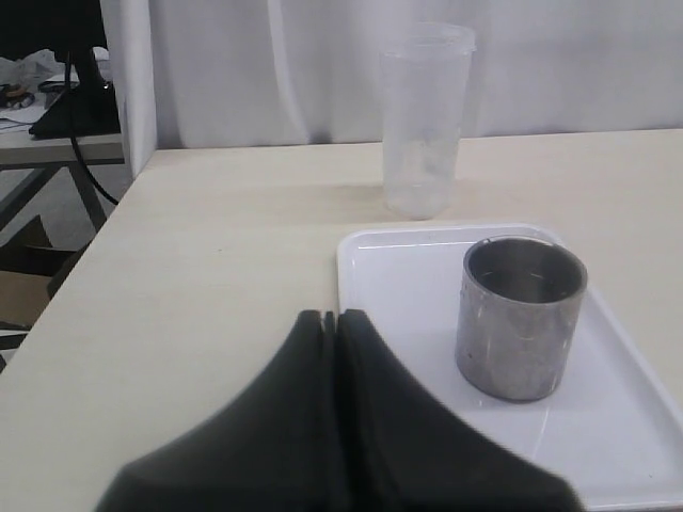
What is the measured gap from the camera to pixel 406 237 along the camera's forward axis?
1.581 feet

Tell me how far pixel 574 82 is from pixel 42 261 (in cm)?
140.9

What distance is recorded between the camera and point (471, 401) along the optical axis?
33.2 centimetres

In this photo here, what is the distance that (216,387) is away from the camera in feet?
1.15

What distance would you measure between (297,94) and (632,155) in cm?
40.1

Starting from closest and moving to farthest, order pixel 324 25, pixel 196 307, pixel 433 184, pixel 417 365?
1. pixel 417 365
2. pixel 196 307
3. pixel 433 184
4. pixel 324 25

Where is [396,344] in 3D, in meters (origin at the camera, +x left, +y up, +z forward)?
(-0.041, -0.081, 0.377)

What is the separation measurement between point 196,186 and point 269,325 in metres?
0.26

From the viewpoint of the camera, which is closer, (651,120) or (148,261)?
(148,261)

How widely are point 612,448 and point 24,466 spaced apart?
338 mm

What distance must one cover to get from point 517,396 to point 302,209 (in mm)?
292

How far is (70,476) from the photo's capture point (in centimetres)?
30.2

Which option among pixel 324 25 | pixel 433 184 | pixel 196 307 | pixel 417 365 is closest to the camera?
pixel 417 365

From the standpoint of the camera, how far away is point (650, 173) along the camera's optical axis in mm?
578

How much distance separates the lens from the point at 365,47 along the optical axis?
1.999 ft

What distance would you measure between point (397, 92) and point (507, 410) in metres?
0.27

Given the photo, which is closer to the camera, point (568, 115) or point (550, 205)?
point (550, 205)

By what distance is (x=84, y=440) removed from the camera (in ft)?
1.05

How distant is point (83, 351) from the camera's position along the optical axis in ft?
1.26

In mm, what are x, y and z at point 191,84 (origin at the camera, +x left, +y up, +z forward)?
(179, 178, 637)

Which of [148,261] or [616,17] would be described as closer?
[148,261]

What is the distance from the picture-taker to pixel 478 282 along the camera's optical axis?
13.40 inches

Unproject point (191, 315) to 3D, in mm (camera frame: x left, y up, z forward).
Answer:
(116, -66, 413)
